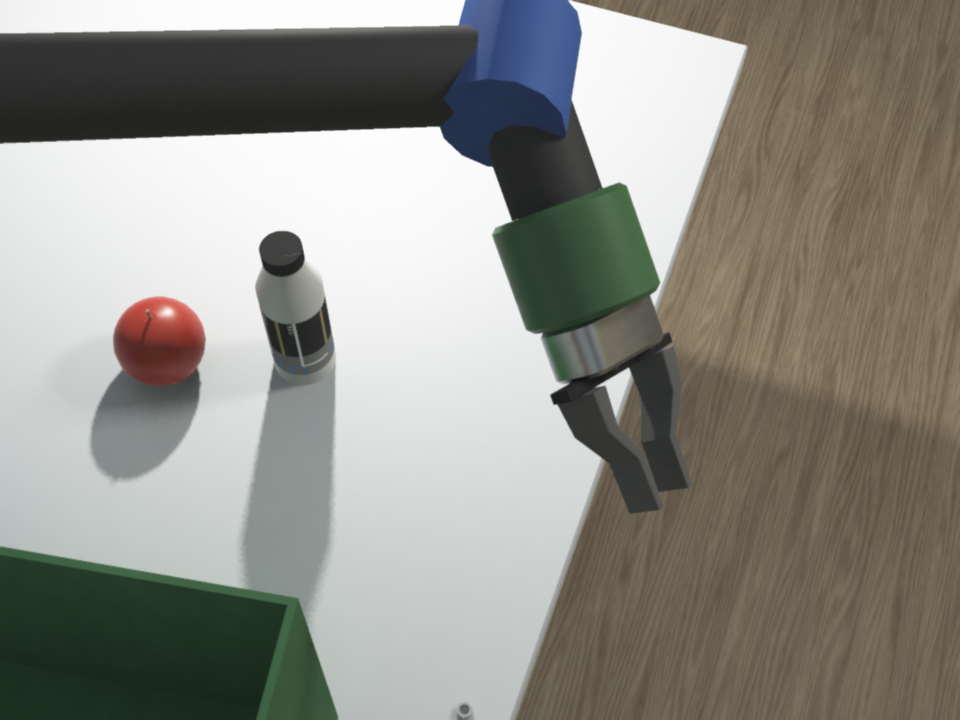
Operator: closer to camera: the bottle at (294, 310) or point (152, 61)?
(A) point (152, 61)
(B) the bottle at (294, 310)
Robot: A
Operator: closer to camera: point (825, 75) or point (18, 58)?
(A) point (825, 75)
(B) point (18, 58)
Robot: B
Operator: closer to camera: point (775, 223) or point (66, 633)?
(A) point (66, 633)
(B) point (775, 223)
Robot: A
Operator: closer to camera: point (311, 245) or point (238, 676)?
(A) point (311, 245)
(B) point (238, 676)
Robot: B
